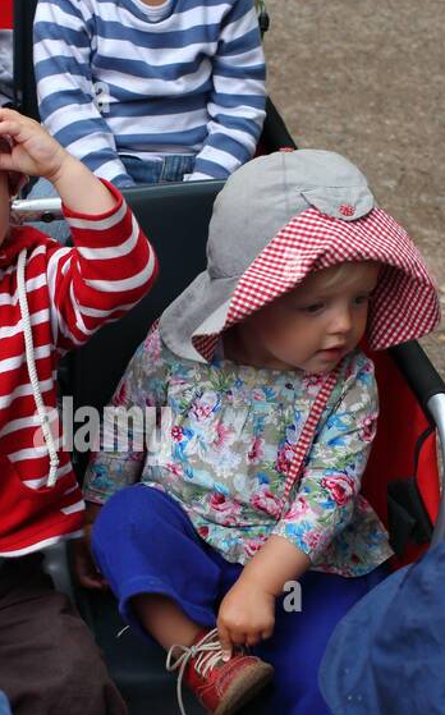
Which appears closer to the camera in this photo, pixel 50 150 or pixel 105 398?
pixel 50 150

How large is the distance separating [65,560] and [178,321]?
40cm

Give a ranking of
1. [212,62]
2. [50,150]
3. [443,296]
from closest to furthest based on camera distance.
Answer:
[50,150] < [212,62] < [443,296]

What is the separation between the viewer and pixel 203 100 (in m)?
2.90

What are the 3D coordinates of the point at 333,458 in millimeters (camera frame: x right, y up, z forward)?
(155, -143, 2161)

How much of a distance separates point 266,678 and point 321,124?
2.91 m

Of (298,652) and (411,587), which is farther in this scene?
(298,652)

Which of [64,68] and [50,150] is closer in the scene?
[50,150]

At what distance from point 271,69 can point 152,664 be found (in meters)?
3.05

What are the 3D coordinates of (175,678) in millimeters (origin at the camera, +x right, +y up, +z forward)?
(-67, -466, 2188)

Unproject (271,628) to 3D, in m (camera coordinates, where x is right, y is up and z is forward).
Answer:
(0.07, -0.37, 2.07)

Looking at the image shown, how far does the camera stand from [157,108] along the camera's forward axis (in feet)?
9.42

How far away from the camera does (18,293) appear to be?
208 centimetres

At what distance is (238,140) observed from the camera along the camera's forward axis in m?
2.80

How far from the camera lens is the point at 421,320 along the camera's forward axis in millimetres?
2186

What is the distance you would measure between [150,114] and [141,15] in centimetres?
17

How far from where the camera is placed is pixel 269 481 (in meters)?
2.17

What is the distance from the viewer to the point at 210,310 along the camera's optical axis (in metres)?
2.19

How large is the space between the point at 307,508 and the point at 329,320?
0.86ft

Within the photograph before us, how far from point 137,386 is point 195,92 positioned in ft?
2.57

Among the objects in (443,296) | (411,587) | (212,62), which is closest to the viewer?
(411,587)

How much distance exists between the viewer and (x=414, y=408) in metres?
2.23

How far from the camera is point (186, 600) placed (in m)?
2.11
